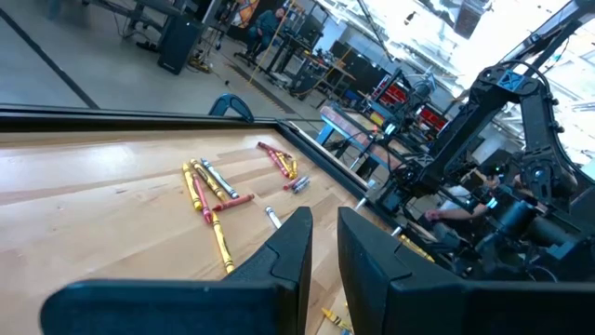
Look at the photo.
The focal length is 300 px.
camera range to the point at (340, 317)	0.37 meters
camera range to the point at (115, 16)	3.71 meters
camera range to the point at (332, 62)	4.52 meters
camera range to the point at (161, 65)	3.29 meters
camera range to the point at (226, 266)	0.32 meters
